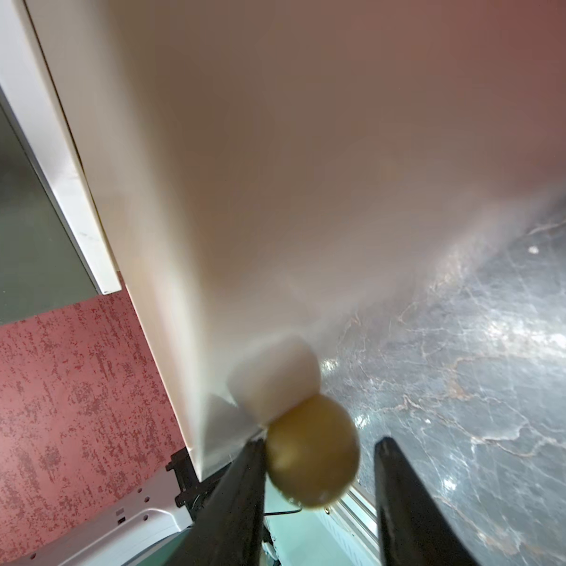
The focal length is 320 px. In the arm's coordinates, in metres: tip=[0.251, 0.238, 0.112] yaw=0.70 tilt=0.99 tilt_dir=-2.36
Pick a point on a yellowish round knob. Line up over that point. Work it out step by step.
Yellowish round knob: at (312, 453)
Spot straight below the gripper: (316, 458)
Gap right in the picture ≈ 0.003 m
Gap up in the picture ≈ 0.010 m
Picture right, in the arm's axes = (cos(yaw), sin(yaw)) = (cos(0.70), sin(0.70)) = (0.765, 0.644)
Picture up, in the arm's axes = (-sin(yaw), cos(yaw)) = (-0.644, 0.765)
Move = gap right * picture right + gap up * picture up = 0.003 * (0.765, 0.644) + 0.010 * (-0.644, 0.765) = (-0.004, 0.010) m
Goal = tip + move = (0.251, 0.238) + (-0.004, 0.010) = (0.247, 0.248) m
Length of the move = sqrt((-0.004)^2 + 0.010^2) = 0.011 m
Lined up already (within 0.02 m)? 0.011 < 0.02, so yes
